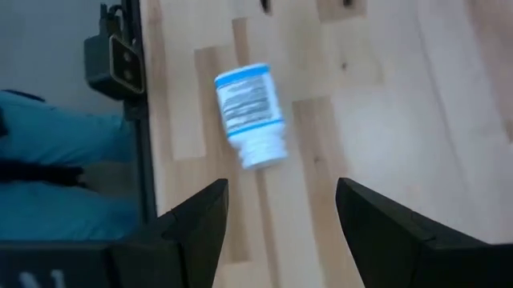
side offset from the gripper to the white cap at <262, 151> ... Left by 0.8 centimetres.
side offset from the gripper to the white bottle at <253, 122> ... Left by 1.5 centimetres.
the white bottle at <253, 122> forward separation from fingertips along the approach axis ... 10.4 centimetres.
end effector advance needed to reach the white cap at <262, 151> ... 9.4 centimetres.
